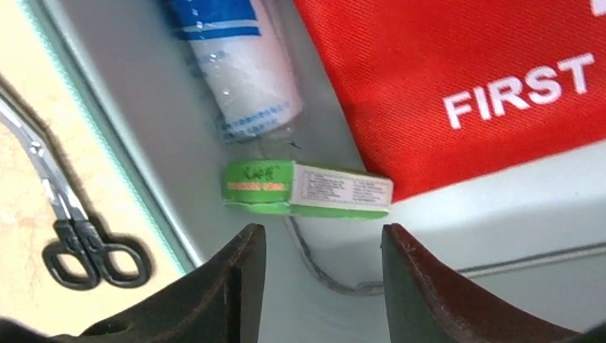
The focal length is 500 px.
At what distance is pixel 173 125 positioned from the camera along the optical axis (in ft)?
0.525

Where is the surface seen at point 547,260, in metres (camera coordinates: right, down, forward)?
(0.109, 0.040, 0.216)

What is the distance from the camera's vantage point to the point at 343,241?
0.766 feet

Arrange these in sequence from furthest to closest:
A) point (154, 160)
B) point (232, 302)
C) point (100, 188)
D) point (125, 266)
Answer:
point (125, 266), point (100, 188), point (154, 160), point (232, 302)

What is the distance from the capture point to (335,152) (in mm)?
206

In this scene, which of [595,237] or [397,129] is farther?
[595,237]

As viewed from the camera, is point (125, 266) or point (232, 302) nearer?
point (232, 302)

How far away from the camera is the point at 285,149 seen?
7.45 inches

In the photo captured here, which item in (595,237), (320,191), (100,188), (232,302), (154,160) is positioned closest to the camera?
(232,302)

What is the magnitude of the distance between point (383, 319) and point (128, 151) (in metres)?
0.141

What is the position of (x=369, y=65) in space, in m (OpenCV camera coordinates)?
(0.024, -0.037, 0.175)

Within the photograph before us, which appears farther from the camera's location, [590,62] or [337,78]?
[337,78]

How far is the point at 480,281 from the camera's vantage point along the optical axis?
0.728 ft

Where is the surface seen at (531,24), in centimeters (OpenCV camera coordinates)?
(7.3, -4.7, 15.6)

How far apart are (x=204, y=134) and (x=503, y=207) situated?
0.419 ft

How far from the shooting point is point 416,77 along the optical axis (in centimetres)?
17.3

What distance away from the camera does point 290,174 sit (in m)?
0.162

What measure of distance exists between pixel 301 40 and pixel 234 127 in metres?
0.040

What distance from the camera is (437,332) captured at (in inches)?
2.77

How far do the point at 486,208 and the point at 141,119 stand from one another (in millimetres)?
144

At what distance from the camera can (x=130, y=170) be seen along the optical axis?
0.145 meters

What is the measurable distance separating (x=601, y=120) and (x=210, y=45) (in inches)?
5.39

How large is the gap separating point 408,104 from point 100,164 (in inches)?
6.17
